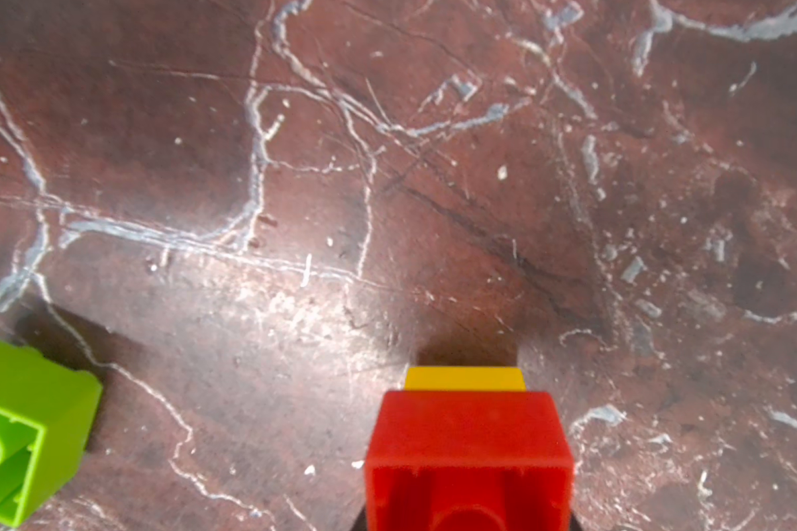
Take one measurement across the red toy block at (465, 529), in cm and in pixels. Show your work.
Physical size ≈ 3.1 cm
Endpoints: (368, 529), (567, 529)
Apparent size = 567 − 368 = 199 px
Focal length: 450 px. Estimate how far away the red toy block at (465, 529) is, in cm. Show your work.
Distance = focal length × physical size ÷ apparent size = 450 × 3.1 ÷ 199 = 7.0 cm
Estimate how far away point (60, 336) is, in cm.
12.7
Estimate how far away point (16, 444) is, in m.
0.114
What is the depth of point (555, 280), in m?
0.124
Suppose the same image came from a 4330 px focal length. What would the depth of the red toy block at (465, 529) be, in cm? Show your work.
Distance = focal length × physical size ÷ apparent size = 4330 × 3.1 ÷ 199 = 67.5 cm
